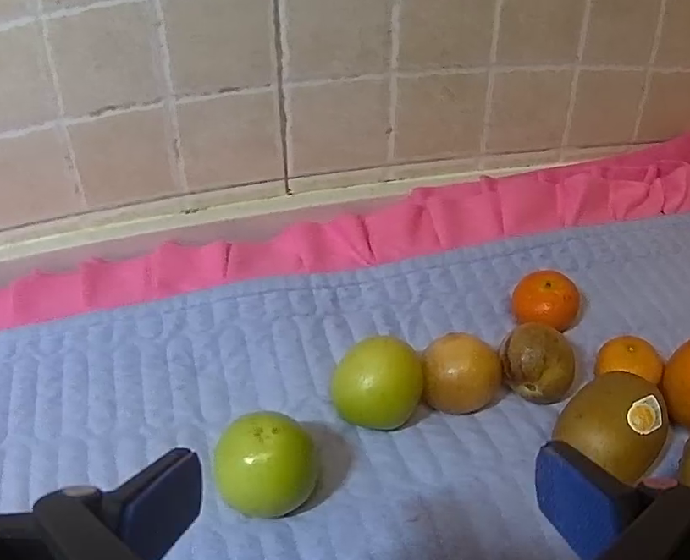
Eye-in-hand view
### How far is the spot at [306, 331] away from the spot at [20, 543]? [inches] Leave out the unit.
11.2

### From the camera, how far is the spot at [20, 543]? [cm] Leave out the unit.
8.4

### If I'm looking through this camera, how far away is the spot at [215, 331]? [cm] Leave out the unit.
36.6

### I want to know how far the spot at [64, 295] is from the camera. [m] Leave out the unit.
0.380

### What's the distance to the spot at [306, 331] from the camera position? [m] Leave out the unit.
0.367

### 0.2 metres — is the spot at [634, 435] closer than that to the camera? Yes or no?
no

